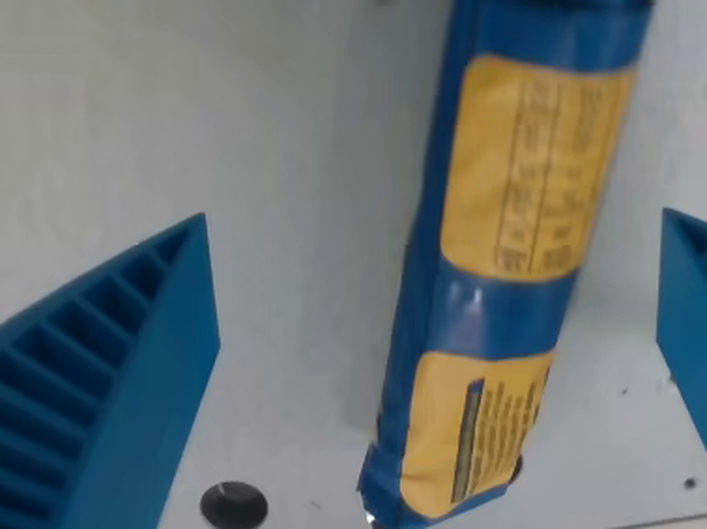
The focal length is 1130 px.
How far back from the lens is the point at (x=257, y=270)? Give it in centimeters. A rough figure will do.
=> roughly 27 cm
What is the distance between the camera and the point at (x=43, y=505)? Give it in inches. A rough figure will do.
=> roughly 4 in
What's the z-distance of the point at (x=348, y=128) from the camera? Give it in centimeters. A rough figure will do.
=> roughly 25 cm
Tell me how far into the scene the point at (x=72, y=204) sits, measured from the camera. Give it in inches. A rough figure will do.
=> roughly 11 in
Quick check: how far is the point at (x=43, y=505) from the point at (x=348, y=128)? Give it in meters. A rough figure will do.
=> roughly 0.16 m
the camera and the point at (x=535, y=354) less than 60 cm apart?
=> yep
